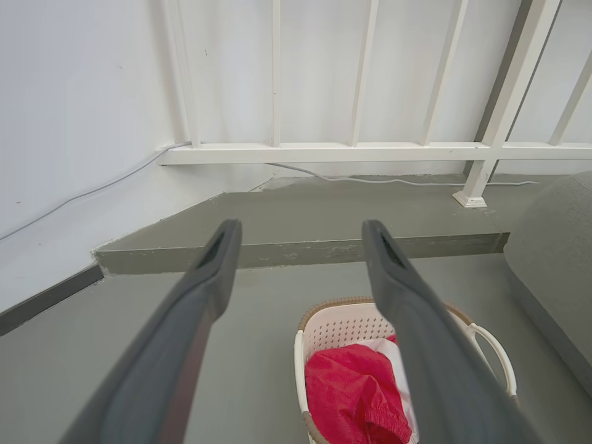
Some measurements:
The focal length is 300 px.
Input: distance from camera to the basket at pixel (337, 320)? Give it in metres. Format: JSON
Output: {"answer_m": 0.541}
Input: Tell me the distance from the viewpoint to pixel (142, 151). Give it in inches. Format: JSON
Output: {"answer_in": 26.0}
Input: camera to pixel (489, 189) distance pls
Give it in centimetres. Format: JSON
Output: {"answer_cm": 100.6}
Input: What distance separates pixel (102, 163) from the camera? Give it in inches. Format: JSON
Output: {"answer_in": 23.8}
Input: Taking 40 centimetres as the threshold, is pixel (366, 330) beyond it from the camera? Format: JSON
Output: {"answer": true}
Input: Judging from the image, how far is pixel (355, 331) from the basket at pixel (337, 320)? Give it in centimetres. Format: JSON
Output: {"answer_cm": 5.0}
